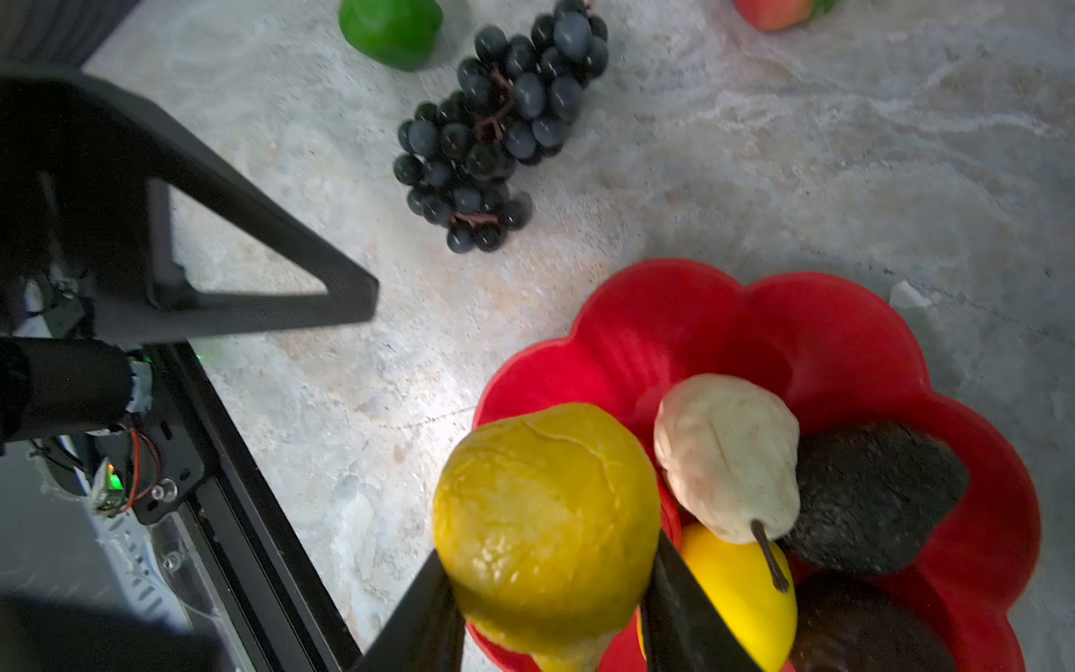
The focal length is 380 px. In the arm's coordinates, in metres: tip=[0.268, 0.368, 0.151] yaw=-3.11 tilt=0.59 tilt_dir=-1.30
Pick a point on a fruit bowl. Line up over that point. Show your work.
Fruit bowl: at (797, 332)
Going straight down, the gripper lands at: (549, 547)
Error right in the picture ≈ 0.109 m
Error up in the picture ≈ 0.062 m
Picture right, in the arm's axes = (cos(yaw), sin(yaw)) = (cos(-3.11), sin(-3.11)) = (-1.000, -0.032)
Picture up, in the arm's axes = (-sin(yaw), cos(yaw)) = (0.032, -1.000)
Move = error right * picture right + error up * picture up = 0.109 * (-1.000, -0.032) + 0.062 * (0.032, -1.000) = (-0.107, -0.065) m
New position = tip + move = (0.268, 0.368) + (-0.107, -0.065) = (0.161, 0.303) m
Length of the move = sqrt((-0.107)^2 + (-0.065)^2) = 0.125 m
Lined up before the move (within 0.02 m)? 0.125 >= 0.02, so no
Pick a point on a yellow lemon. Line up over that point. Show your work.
Yellow lemon: at (546, 500)
Going straight down, the gripper lands at: (549, 547)
Error right in the picture ≈ 0.004 m
Error up in the picture ≈ 0.018 m
Picture right, in the arm's axes = (cos(yaw), sin(yaw)) = (cos(-3.11), sin(-3.11)) = (-1.000, -0.032)
Picture up, in the arm's axes = (-sin(yaw), cos(yaw)) = (0.032, -1.000)
Move = error right * picture right + error up * picture up = 0.004 * (-1.000, -0.032) + 0.018 * (0.032, -1.000) = (-0.003, -0.018) m
New position = tip + move = (0.268, 0.368) + (-0.003, -0.018) = (0.265, 0.350) m
Length of the move = sqrt((-0.003)^2 + (-0.018)^2) = 0.018 m
Lined up before the move (within 0.02 m)? 0.018 < 0.02, so yes
